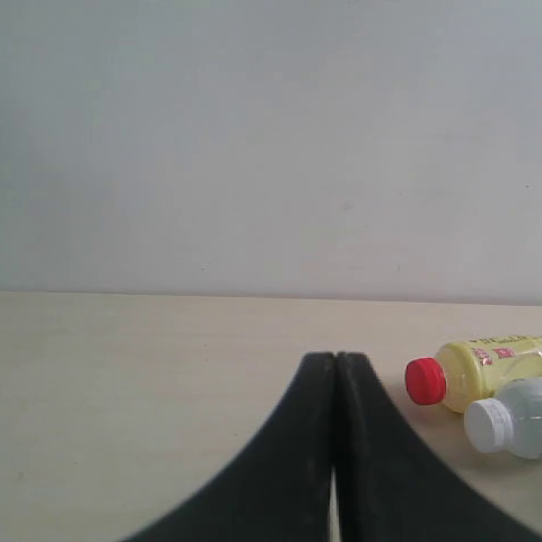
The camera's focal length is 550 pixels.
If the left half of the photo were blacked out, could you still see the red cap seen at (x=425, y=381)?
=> yes
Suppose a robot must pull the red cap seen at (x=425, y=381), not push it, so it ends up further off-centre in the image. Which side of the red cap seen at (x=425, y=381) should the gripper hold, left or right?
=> right
